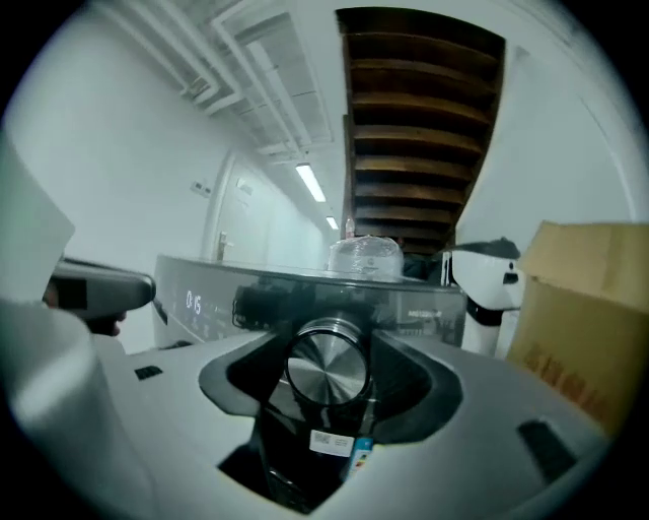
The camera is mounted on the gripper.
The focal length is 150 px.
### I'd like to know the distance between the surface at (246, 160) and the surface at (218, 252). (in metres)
About 1.22m

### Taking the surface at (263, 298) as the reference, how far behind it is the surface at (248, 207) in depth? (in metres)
About 1.74m

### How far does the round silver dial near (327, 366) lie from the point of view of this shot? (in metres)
About 0.08m

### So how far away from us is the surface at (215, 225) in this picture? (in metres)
About 1.38m

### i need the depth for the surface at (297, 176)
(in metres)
About 2.73m

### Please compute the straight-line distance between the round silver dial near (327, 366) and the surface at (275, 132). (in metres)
About 2.26m

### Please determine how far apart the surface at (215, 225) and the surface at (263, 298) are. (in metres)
About 1.71m

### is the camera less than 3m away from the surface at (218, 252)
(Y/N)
Y

